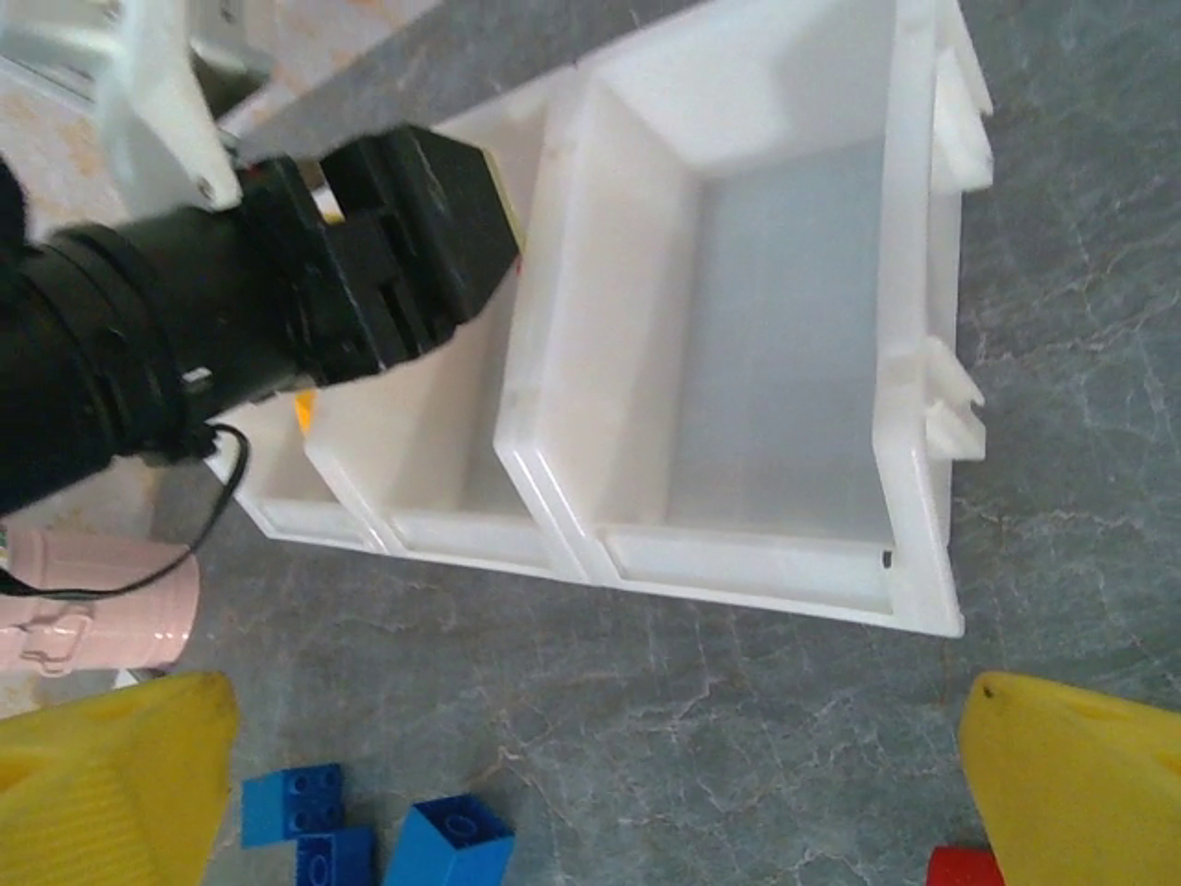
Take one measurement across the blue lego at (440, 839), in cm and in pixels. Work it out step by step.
Actual span ≈ 4.5 cm
Edges: (399, 839), (513, 839)
Span in the image = 513 - 399 = 114 px
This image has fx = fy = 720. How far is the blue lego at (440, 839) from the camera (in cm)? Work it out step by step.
Distance from the camera = focal length × actual span / span in the image = 720 × 4.5 / 114 = 28.4 cm
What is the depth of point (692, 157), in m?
0.28
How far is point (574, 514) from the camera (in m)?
0.24
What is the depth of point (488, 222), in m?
0.23
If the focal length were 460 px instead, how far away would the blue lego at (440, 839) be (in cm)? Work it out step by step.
Distance from the camera = focal length × actual span / span in the image = 460 × 4.5 / 114 = 18.2 cm
